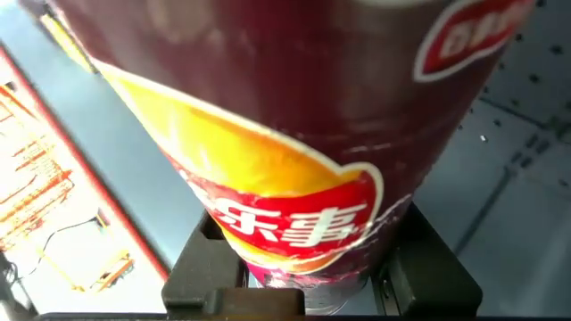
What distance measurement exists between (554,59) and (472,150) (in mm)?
110

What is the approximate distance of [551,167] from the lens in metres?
0.275

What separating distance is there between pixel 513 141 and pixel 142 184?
40.5 centimetres

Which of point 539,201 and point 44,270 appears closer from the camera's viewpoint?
point 539,201

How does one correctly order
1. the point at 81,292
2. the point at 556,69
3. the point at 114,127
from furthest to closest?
the point at 81,292 > the point at 114,127 > the point at 556,69

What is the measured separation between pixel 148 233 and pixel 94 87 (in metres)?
0.297

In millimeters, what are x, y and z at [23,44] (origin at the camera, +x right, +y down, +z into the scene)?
(-521, -232, 581)

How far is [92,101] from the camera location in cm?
44.6

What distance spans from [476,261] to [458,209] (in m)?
0.050

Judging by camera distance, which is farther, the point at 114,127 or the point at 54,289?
the point at 54,289

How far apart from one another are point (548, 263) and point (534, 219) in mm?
40

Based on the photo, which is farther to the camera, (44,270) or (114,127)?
(44,270)

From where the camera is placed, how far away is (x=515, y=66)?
9.80 inches

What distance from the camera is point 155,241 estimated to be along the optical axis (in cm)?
30.0

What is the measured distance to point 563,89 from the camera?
23.5 centimetres

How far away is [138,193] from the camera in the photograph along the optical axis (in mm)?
337

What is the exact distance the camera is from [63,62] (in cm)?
52.3

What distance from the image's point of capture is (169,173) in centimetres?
34.5

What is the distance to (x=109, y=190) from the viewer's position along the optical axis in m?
0.346

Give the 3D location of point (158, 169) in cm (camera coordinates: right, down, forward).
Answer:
(-15.1, 1.3, 35.1)

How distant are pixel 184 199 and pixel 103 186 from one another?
4.35 inches

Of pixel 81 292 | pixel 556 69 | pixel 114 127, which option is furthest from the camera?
pixel 81 292

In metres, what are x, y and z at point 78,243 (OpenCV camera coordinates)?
(-0.967, 0.403, 1.361)
